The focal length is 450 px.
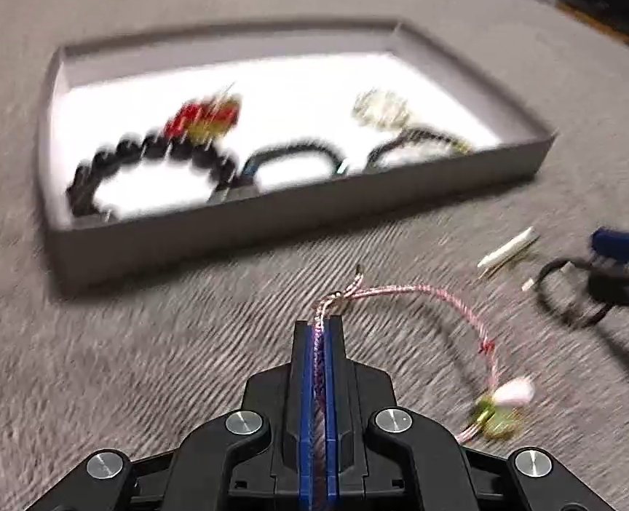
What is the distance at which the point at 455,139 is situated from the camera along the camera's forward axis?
29.3cm

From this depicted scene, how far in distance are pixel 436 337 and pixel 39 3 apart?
607mm

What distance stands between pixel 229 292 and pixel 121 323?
45 mm

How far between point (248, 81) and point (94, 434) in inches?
10.41

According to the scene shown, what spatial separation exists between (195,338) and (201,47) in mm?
239

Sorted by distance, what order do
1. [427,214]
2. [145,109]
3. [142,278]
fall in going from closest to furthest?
1. [142,278]
2. [427,214]
3. [145,109]

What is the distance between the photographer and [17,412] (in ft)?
0.40

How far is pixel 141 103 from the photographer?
27.2 centimetres

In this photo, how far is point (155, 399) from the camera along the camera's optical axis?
13.9 cm

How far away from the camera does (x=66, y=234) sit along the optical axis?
0.15 metres

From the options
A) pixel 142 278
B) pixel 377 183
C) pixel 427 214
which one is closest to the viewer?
pixel 142 278

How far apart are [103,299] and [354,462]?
0.13m

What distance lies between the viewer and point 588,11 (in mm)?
1386

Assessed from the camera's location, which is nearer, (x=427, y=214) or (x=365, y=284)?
(x=365, y=284)

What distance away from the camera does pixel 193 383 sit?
5.72 inches

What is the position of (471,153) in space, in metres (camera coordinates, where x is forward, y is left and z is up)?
(0.224, -0.083, 0.053)

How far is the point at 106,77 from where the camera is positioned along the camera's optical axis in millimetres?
282

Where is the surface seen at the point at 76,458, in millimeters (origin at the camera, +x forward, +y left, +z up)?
(117, 75, -65)

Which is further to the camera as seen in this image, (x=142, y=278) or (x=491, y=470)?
(x=142, y=278)

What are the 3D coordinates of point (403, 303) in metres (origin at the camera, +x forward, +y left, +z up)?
(0.186, -0.037, -0.020)

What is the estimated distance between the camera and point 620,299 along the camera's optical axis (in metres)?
0.17

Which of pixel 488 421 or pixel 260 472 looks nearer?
pixel 260 472

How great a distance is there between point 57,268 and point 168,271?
0.169 feet
